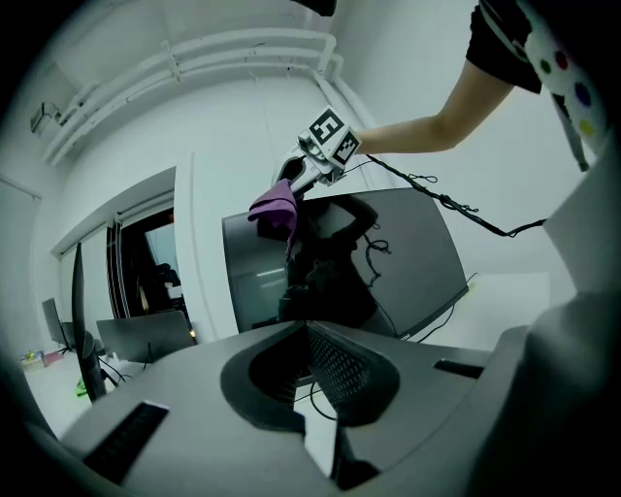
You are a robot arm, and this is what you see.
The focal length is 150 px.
Depth to the monitor @ <408, 261>, please.
Answer:
319 millimetres
is the cloth @ <274, 208> nearer to camera compared to pixel <327, 220>
(yes/no)
Answer:
yes
Camera distance of pixel <218, 319>?
Answer:
579 millimetres
what is distance of pixel <392, 180> to the camera
Answer:
853 millimetres
